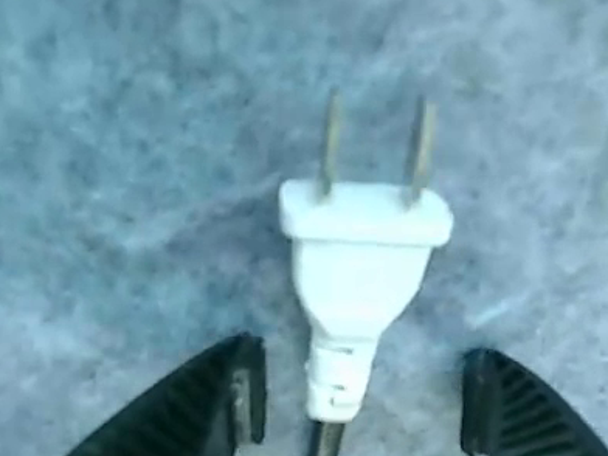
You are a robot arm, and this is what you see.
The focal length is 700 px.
What is the Euclidean distance between the spot at pixel (557, 93) and the spot at pixel (53, 416) in cm? A rough figure will do. Number only.
10
What's the range from the camera to the spot at pixel (203, 272) in cm? A rough figure will do. Number only.
11
Between the spot at pixel (203, 272) and the spot at pixel (349, 135), what's the distance in cm? A rough figure will do. Number only.
3
Of the two, the spot at pixel (53, 416) and the spot at pixel (557, 93), which one is farther back?
spot at pixel (53, 416)
Where along the depth axis is the spot at pixel (349, 135), counting from the camera in cm? A rough figure will do. Number only.
10
What distance separates the spot at pixel (283, 180) from the camera in cm? A rough figure will do. Number only.
10
Is the spot at pixel (538, 261) more than 6 centimeters from where the picture was taken? (Y/N)
Y
